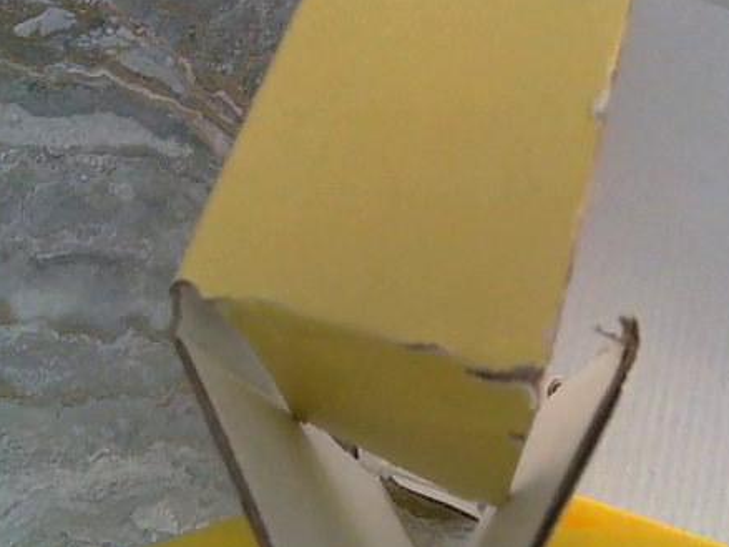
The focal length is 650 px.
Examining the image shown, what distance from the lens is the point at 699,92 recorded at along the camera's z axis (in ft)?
0.721

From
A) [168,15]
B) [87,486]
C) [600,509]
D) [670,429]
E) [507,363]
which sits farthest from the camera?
[168,15]

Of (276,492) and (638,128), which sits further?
(638,128)

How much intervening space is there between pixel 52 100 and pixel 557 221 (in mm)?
180

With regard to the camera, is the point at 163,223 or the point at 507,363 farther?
the point at 163,223

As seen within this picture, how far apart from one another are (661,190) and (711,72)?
55mm

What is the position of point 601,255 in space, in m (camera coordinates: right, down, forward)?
(0.073, -0.006, 0.196)

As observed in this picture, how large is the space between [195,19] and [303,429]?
0.562ft

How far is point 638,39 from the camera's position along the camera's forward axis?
223 millimetres

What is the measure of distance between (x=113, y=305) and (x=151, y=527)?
0.185 feet

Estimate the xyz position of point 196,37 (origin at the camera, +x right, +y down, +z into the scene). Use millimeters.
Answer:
(-50, -71, 201)

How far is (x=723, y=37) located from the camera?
0.228 m

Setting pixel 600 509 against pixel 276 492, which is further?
pixel 600 509

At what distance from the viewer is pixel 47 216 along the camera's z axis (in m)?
0.179

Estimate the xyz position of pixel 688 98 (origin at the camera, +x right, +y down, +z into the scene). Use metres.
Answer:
(0.113, -0.061, 0.218)

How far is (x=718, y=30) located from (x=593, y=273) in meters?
0.114

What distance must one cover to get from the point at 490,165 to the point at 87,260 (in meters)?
0.150

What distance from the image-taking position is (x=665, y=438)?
180 mm

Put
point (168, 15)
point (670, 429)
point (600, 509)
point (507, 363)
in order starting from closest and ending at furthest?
point (507, 363), point (600, 509), point (670, 429), point (168, 15)

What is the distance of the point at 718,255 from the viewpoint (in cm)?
20.1

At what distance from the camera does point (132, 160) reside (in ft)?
0.614

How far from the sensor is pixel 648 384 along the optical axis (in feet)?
0.605

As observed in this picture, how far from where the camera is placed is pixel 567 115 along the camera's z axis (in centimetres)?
5.1
